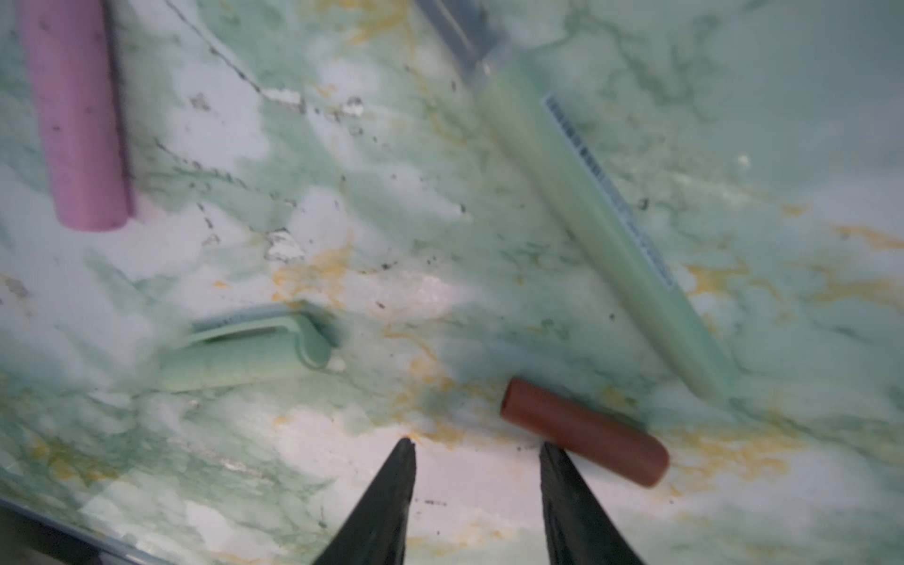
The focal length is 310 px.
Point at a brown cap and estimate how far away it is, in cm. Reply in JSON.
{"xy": [585, 432], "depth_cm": 8.3}
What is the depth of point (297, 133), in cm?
7.8
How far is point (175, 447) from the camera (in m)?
0.135
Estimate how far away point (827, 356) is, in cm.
7.2
